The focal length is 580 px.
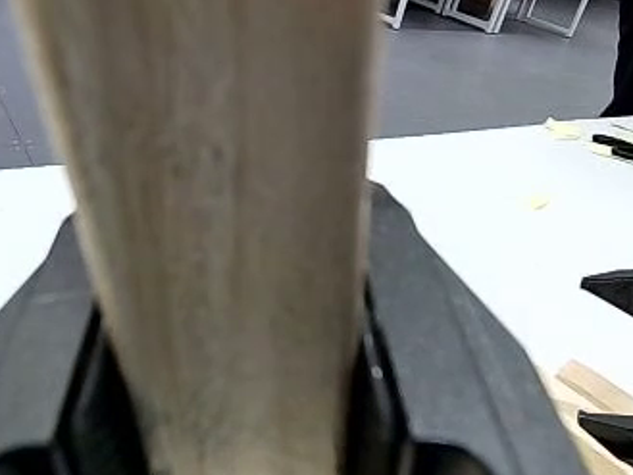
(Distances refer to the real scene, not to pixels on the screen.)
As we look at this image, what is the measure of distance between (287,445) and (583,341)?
0.426 m

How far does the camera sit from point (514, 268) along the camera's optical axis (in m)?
0.516

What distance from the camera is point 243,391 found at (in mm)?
64

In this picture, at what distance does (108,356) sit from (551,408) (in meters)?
0.043

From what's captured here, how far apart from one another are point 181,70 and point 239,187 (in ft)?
0.039

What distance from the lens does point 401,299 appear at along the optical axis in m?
0.064

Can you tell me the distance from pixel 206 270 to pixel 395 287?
0.069 feet

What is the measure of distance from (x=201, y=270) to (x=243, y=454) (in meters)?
0.025

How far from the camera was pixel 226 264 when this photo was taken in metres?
0.056

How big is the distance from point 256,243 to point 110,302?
0.053ft

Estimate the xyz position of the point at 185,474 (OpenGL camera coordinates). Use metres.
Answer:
(-0.015, -0.027, -0.071)

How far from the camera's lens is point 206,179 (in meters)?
0.052

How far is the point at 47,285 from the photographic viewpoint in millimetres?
64

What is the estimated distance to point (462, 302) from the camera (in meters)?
0.065

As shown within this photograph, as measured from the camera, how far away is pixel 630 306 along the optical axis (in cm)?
33.0

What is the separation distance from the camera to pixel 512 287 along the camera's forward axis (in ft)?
1.597

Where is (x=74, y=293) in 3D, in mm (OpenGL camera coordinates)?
(-27, -6, -63)

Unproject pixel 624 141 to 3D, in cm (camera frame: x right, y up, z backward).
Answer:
(45.3, 14.5, -88.3)
